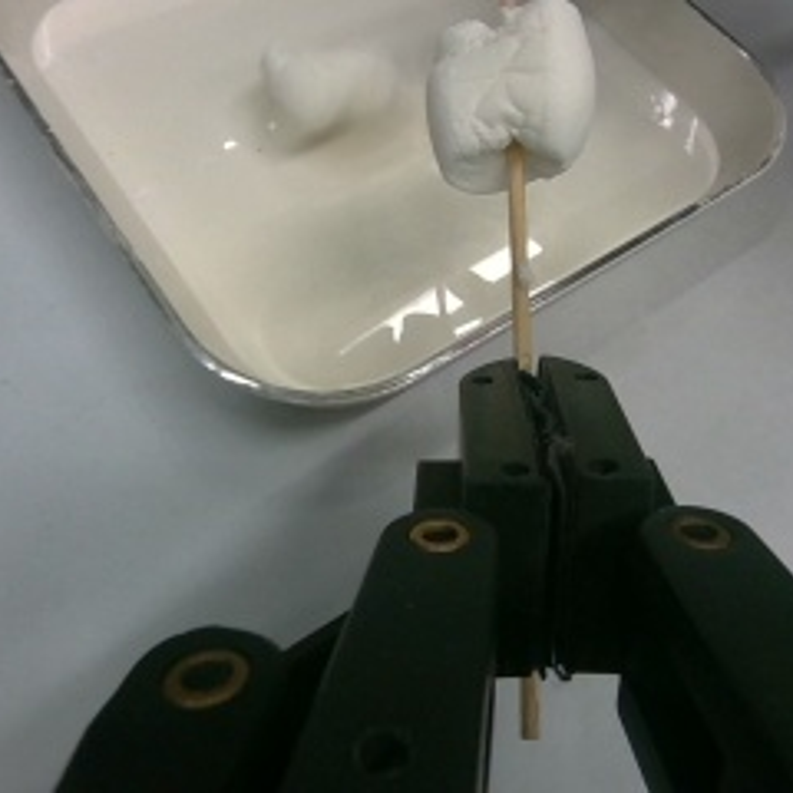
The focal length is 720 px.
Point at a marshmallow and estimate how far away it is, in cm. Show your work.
Position in the image: (325, 87)
Edge pixels: (267, 89), (392, 98)
Size in pixels = sqrt((392 - 267)^2 + (98 - 89)^2) = 125 px
Actual size ≈ 3.0 cm
Distance from the camera = focal length * actual size / size in pixels = 720 * 3.0 / 125 = 17.3 cm
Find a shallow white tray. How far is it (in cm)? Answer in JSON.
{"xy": [322, 262], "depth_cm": 15.3}
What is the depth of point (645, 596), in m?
0.071
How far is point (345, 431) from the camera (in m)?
0.139
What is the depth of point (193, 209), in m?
0.155
